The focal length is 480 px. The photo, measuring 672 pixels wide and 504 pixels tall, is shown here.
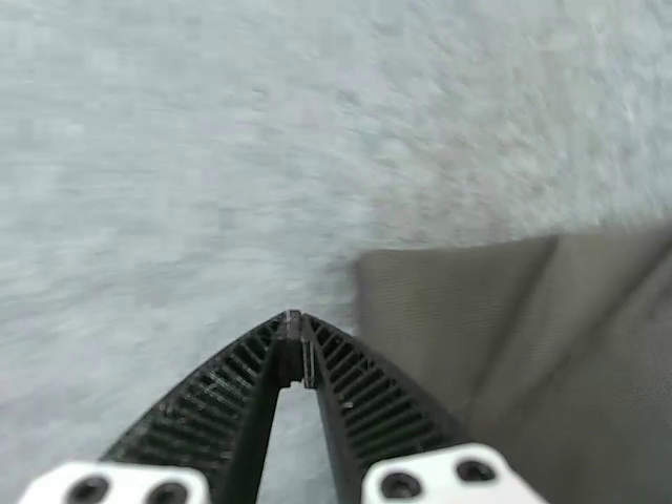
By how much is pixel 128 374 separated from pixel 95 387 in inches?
0.42

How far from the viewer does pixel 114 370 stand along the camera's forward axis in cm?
15.4

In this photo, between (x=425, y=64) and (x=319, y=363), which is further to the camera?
(x=425, y=64)

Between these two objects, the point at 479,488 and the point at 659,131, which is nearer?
the point at 479,488

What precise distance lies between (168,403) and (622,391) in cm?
15.8

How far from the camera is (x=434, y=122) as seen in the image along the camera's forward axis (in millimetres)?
185

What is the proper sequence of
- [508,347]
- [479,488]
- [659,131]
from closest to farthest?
1. [479,488]
2. [508,347]
3. [659,131]

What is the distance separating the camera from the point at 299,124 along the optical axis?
17.7 cm

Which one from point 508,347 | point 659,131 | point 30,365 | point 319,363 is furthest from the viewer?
point 659,131

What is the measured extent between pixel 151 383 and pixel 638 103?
0.219m

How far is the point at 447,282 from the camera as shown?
174mm

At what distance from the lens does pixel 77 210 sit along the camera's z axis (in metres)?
0.161

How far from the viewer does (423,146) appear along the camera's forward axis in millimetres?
183

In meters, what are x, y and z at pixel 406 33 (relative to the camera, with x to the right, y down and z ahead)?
(0.032, -0.085, 0.190)

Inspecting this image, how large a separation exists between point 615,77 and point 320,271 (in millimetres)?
150

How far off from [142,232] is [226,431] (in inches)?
3.79

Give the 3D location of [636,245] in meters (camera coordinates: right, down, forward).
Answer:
(0.121, -0.001, 0.187)

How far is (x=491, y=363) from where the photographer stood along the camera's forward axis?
172 mm

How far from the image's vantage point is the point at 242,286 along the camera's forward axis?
164 mm

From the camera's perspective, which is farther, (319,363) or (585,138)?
(585,138)

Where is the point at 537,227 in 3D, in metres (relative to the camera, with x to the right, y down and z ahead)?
(0.081, -0.008, 0.184)

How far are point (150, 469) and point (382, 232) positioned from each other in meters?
0.118

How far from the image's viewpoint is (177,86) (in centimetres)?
17.3
